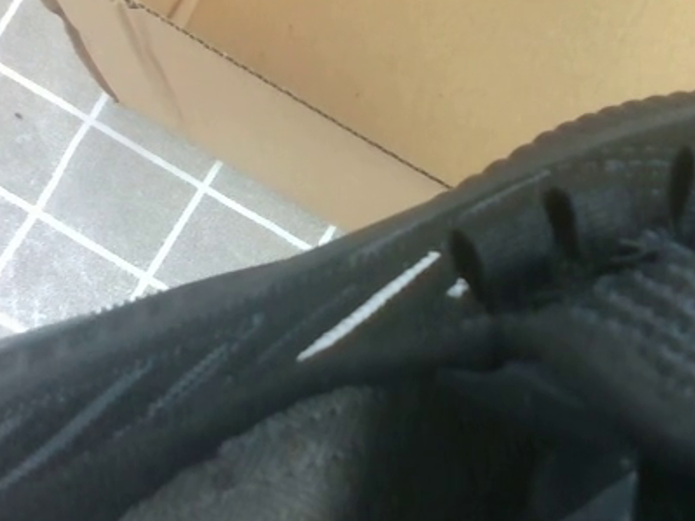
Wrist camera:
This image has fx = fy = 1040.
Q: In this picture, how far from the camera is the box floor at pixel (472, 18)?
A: Roughly 15.5in.
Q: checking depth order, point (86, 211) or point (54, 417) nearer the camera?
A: Point (54, 417).
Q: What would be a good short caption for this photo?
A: Dark shoe beside a cardboard box
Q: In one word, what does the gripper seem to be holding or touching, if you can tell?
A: Shoe
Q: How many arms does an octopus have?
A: Eight arms
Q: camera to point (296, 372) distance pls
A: Roughly 3.9in.
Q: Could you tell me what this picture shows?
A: A close-up of a dark shoe-like item with a white stripe and dark oval holes, in front of an open cardboard box on a grey tiled surface with white lines.
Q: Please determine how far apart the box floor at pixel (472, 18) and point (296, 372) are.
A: Roughly 12.4in.
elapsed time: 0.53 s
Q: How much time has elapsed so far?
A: 0.53 s
